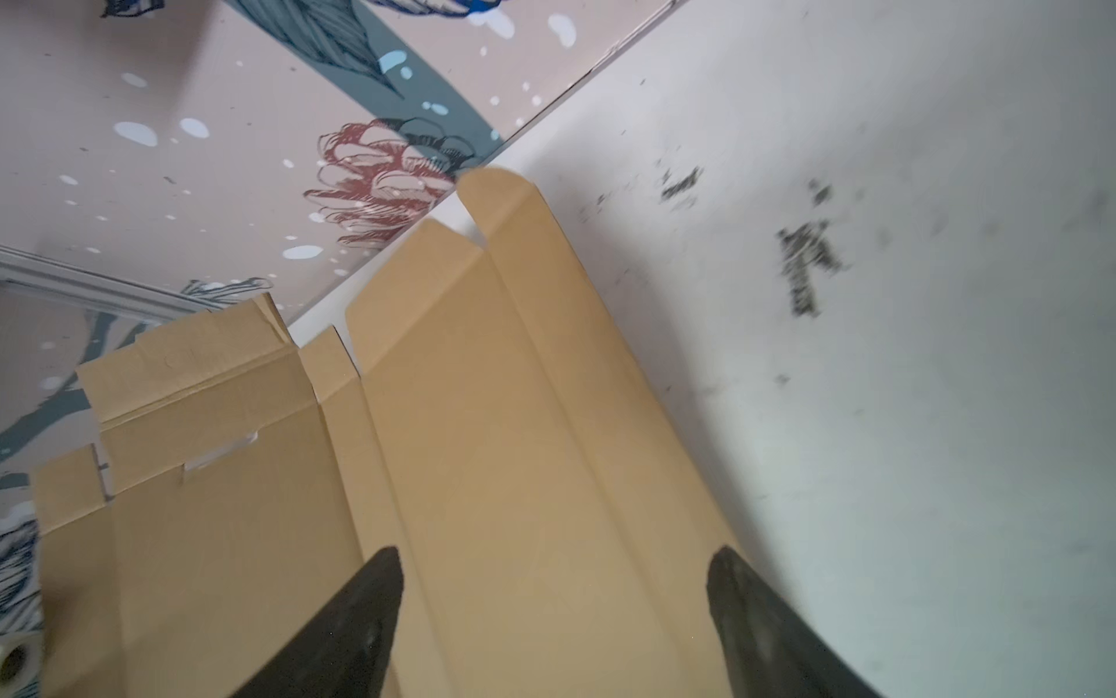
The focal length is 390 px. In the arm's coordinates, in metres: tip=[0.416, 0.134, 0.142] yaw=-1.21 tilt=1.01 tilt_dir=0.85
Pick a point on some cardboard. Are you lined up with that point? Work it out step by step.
Cardboard: at (552, 558)
Spot straight below the gripper: (716, 543)
Error right in the image ≈ -0.087 m
Error up in the image ≈ -0.011 m
Image right, in the arm's axes = (cos(yaw), sin(yaw)) = (cos(-1.21), sin(-1.21)) = (0.353, -0.936)
Image up, in the arm's axes = (-sin(yaw), cos(yaw)) = (0.936, 0.353)
Move = error right * image right + error up * image up = -0.087 * (0.353, -0.936) + (-0.011) * (0.936, 0.353) = (-0.041, 0.078) m
New position = tip + move = (0.416, 0.134) + (-0.041, 0.078) = (0.375, 0.212) m
Length of the move = sqrt((-0.041)^2 + 0.078^2) = 0.088 m
Lined up (within 0.02 m)? 0.088 >= 0.02, so no
